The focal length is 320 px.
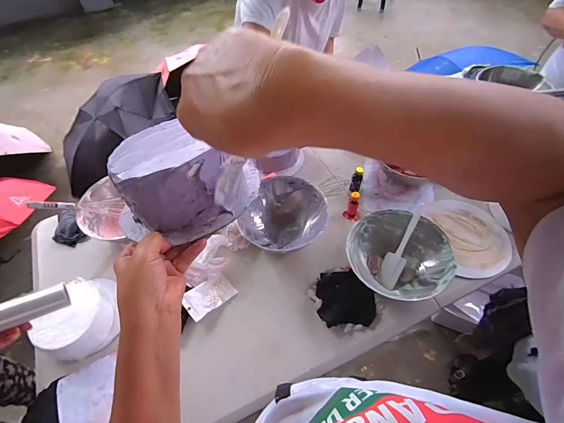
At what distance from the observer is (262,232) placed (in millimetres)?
920

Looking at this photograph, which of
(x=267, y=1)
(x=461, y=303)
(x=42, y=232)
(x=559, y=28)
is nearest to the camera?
(x=267, y=1)

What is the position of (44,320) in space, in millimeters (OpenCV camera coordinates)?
(-534, 246, 693)

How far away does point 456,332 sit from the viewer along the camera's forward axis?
4.862ft

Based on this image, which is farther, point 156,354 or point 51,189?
point 51,189

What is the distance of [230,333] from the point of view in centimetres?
73.8

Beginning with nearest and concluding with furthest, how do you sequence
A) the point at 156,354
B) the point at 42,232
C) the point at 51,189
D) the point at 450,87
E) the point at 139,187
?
the point at 450,87 < the point at 156,354 < the point at 139,187 < the point at 42,232 < the point at 51,189

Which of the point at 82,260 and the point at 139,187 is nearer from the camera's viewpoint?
the point at 139,187

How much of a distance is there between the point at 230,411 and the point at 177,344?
0.432m

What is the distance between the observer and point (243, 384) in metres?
0.685

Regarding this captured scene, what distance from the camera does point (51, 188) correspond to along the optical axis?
1866mm

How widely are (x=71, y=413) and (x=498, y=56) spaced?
6.844ft

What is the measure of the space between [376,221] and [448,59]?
129.1 centimetres

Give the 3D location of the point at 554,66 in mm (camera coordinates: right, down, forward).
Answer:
(1134, -603, 1362)

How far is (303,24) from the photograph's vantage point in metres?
1.014

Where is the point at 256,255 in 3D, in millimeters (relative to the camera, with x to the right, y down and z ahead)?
(-71, 125, 883)

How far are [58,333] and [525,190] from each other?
2.846 ft

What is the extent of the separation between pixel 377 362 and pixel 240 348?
3.151ft

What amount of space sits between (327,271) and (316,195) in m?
0.218

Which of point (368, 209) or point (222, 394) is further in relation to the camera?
point (368, 209)

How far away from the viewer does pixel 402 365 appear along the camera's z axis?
140.7 centimetres

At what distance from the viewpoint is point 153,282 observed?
0.321m

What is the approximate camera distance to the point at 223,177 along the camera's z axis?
32.9cm
